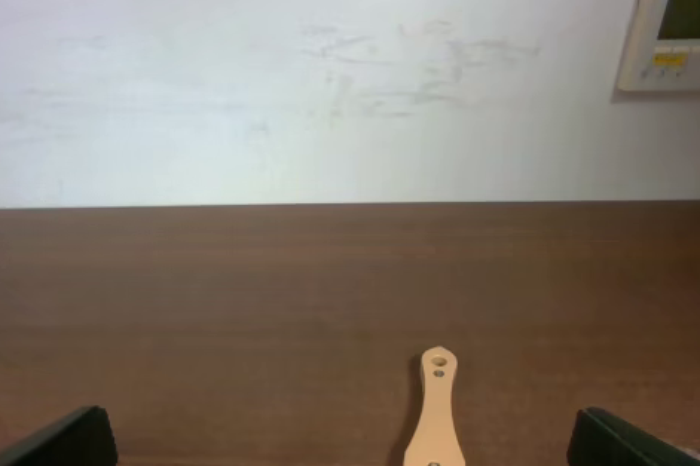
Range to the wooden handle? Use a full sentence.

The camera sees the wooden handle at a depth of 27.0 centimetres.

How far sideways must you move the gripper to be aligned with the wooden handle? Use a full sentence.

Compared with the fingertips, the wooden handle sits off to the side by 5.3 centimetres right.

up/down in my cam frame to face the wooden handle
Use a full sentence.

In the gripper's camera frame, the direction toward the wooden handle is down.

